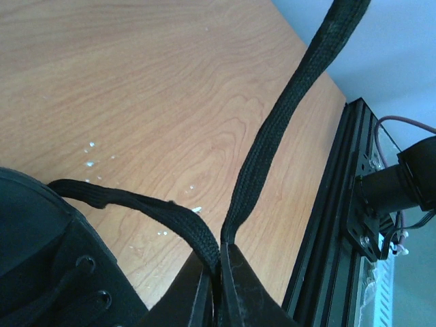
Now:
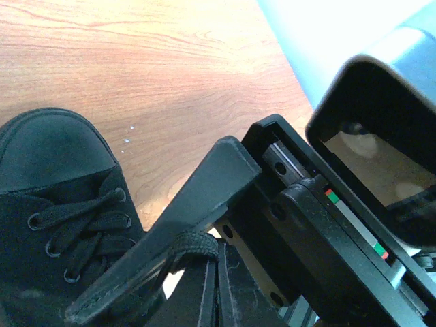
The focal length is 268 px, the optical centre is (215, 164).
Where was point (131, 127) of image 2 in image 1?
[91, 144]
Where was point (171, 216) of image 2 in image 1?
moved
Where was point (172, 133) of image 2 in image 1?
[146, 133]
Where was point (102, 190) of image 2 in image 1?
[57, 268]
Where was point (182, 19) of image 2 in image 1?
out of view
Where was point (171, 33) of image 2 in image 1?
[114, 0]
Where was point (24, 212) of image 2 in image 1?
out of view
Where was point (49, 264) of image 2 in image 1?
out of view
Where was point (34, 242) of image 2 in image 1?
out of view
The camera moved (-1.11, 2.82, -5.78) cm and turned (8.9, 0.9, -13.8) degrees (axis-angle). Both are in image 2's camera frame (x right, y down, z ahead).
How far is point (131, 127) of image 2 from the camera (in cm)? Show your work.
Match in image 1: (91, 144)
Lens distortion: small
With the camera's turn undone = (91, 144) rotated by (-8.9, -0.9, 13.8) degrees = (90, 156)
Disparity in x = 90 − 131 = -41 px
Pixels from centre = 90 − 215 = -125 px
Depth = (focal length × move right − pixels from centre × move ahead) / disparity = (268 × (-1.11) − (-125) × (-5.78)) / (-41) = (-297.48 − 722.5) / (-41) = -1019.98 / (-41) = 24.9 cm
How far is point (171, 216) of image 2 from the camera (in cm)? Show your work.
Match in image 1: it moved, so can't triangulate
Depth ≈ 8.9 cm
